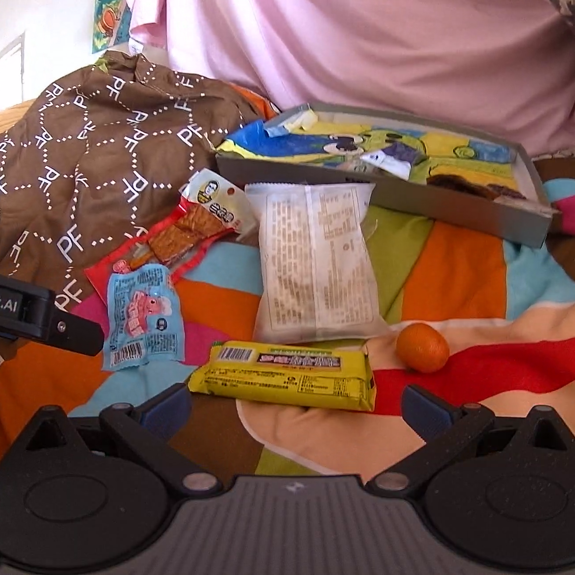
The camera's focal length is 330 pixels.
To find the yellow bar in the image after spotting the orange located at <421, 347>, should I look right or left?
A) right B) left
B
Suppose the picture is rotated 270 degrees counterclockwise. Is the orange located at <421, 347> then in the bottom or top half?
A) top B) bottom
B
